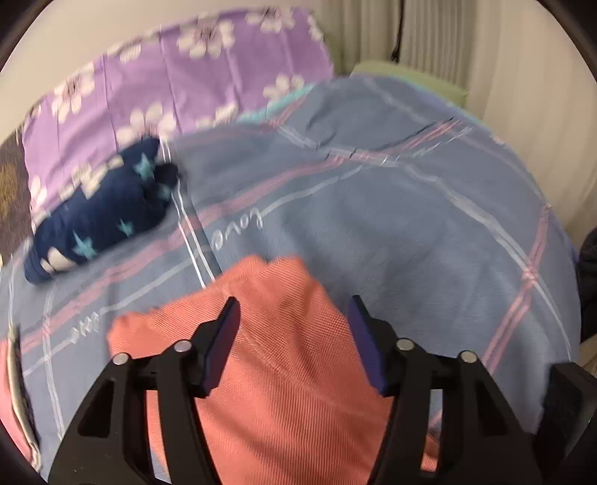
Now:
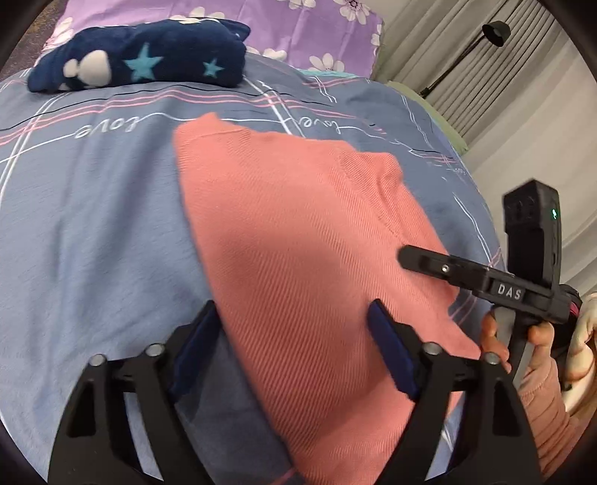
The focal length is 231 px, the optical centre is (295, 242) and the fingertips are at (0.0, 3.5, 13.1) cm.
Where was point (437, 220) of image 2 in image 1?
[420, 281]
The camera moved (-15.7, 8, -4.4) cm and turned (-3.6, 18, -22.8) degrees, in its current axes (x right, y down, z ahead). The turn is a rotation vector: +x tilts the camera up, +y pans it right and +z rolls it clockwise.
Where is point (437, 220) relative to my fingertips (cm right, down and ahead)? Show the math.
Match in image 1: (420, 281)
Lens distortion: too large to triangulate
Depth ≈ 25.5 cm
Right of the camera ≈ 18.3 cm
Down from the camera ≈ -2.9 cm
From the fingertips = (right, down, depth) − fingertips = (18.3, -2.9, 25.5) − (0.0, 3.5, 13.1) = (18.3, -6.4, 12.4) cm
Would closing now pinch that exact spot? no
